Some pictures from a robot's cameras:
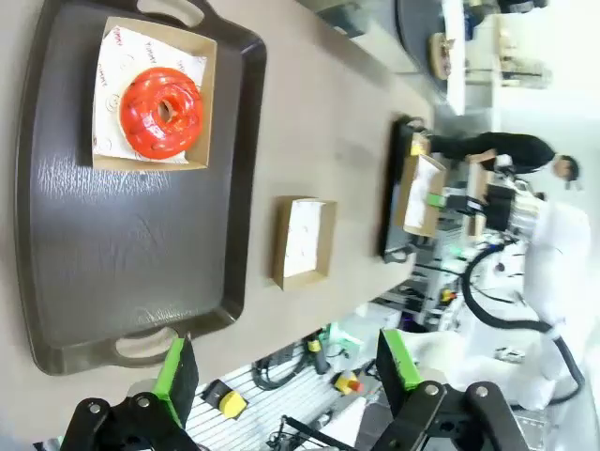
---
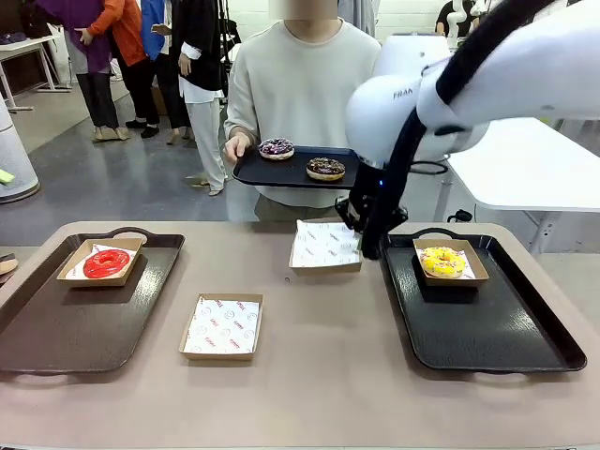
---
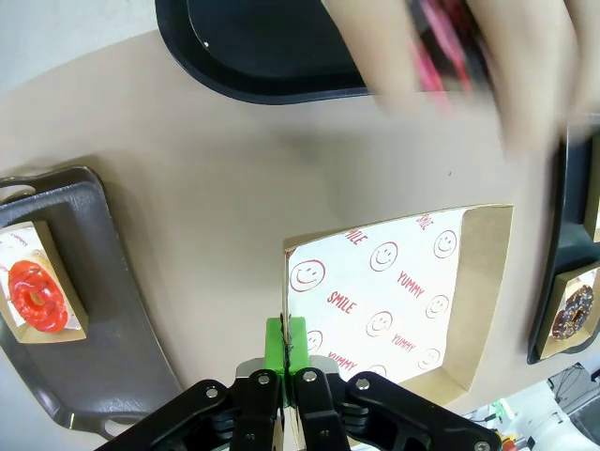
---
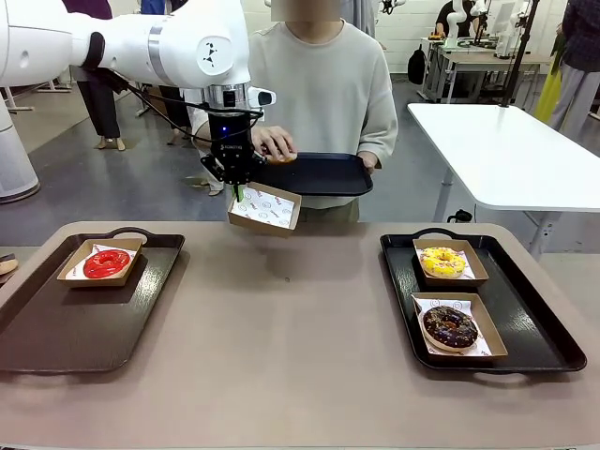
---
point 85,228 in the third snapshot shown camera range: 30.5cm
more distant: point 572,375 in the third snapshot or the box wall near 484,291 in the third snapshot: point 572,375 in the third snapshot
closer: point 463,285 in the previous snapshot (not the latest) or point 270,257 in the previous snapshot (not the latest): point 463,285 in the previous snapshot (not the latest)
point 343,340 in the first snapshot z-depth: 107.0cm
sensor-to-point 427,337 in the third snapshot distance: 20.2cm
